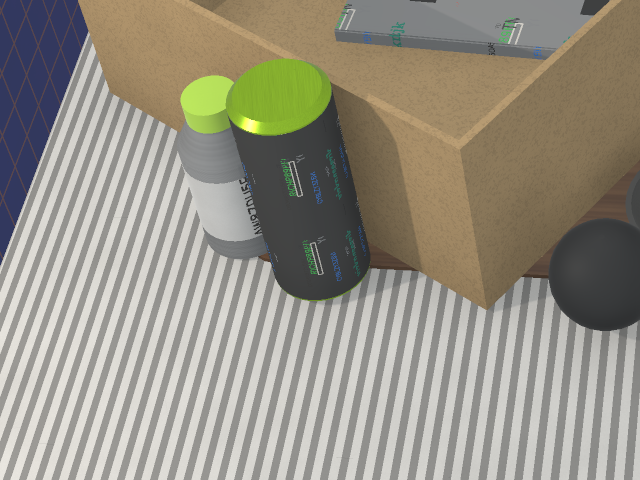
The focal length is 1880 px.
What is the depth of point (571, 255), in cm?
92.8
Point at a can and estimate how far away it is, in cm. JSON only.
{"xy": [299, 178], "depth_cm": 93.2}
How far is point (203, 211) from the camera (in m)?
1.02
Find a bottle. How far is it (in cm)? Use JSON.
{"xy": [217, 171], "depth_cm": 98.5}
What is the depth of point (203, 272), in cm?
103.8
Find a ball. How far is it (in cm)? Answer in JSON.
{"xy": [598, 274], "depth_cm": 91.9}
